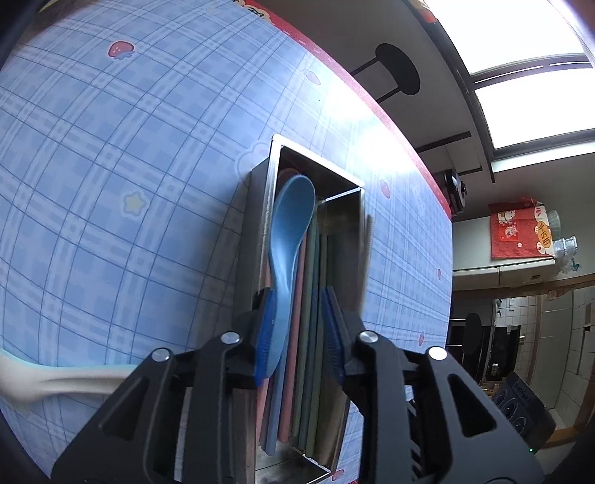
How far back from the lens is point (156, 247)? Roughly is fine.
12 cm

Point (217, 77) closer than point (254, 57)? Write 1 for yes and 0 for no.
1

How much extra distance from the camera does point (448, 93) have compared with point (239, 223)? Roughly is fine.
63 cm

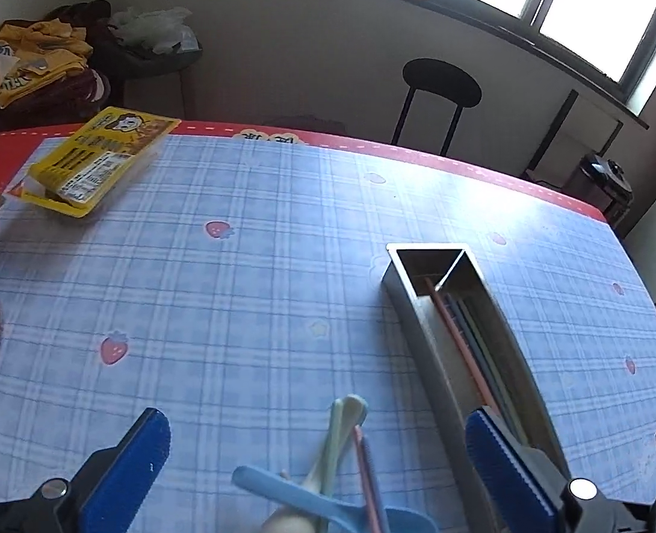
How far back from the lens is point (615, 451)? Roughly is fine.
29 cm

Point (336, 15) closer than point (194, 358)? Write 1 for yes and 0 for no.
0

